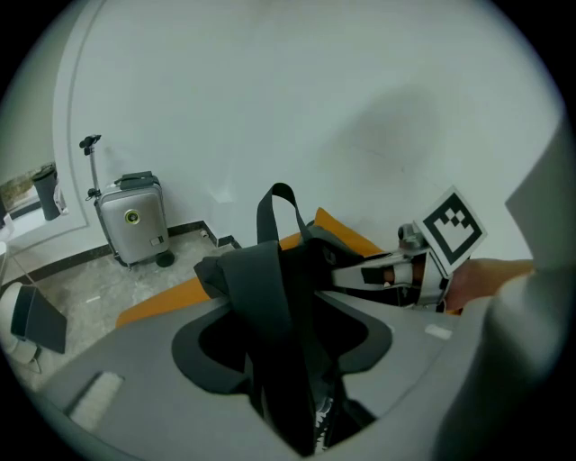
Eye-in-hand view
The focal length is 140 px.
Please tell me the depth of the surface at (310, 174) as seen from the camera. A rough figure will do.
~55 cm
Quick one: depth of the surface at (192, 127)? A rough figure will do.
~63 cm
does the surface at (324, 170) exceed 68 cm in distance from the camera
no
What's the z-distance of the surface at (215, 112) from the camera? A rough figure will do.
~66 cm
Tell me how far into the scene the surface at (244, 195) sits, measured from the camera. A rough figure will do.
~85 cm
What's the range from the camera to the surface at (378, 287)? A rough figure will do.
~13 cm
